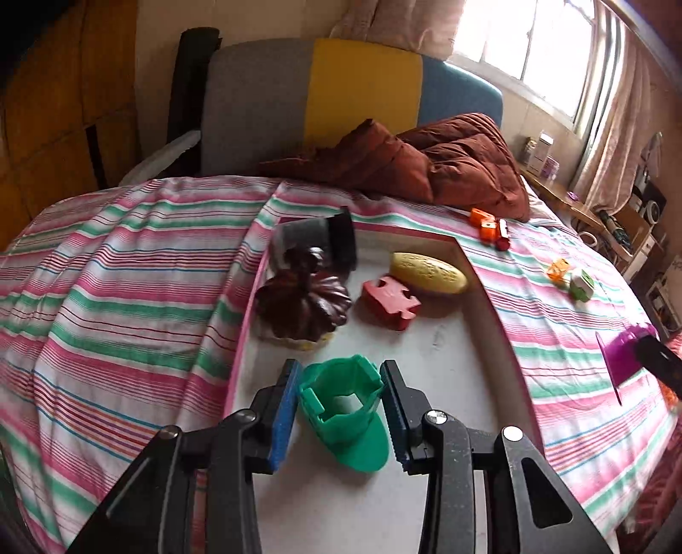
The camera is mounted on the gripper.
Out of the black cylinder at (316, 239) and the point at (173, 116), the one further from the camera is the point at (173, 116).
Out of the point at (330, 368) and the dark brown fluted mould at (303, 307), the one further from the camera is the dark brown fluted mould at (303, 307).
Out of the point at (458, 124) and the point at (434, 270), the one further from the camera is the point at (458, 124).
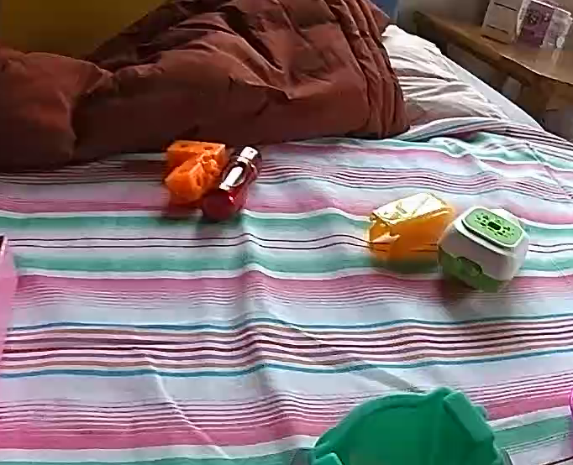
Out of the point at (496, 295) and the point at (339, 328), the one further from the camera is the point at (496, 295).
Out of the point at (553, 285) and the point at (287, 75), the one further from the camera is the point at (287, 75).
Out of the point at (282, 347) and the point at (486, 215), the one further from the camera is the point at (486, 215).
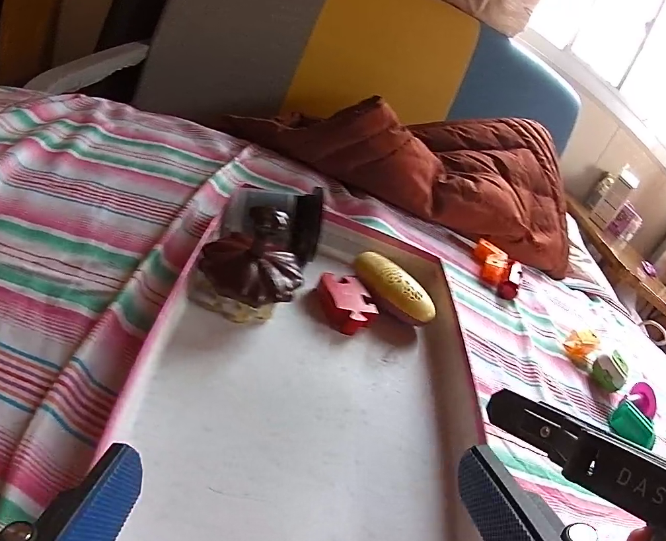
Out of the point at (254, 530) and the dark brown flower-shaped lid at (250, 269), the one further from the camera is the dark brown flower-shaped lid at (250, 269).
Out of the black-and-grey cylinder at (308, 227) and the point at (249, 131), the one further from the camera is the point at (249, 131).
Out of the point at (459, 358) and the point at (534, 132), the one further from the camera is the point at (534, 132).
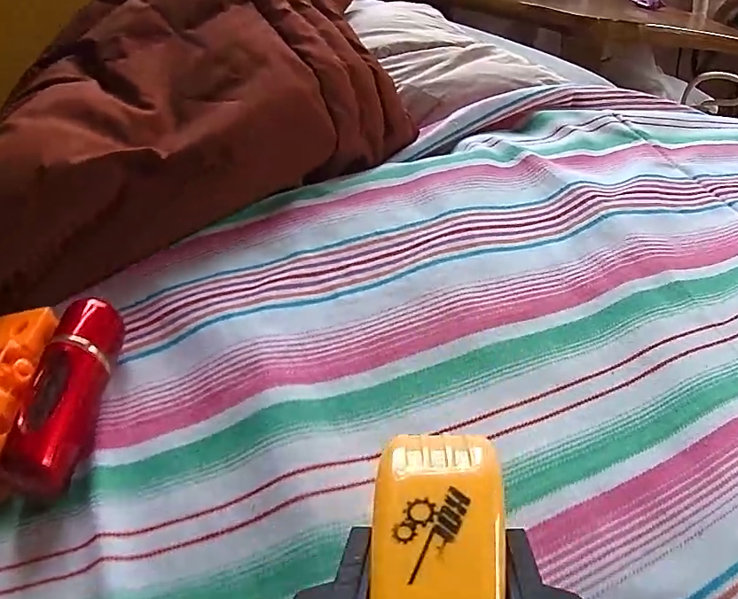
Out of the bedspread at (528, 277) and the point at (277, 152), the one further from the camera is the point at (277, 152).
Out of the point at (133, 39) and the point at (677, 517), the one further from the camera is the point at (133, 39).
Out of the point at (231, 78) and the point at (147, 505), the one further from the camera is the point at (231, 78).
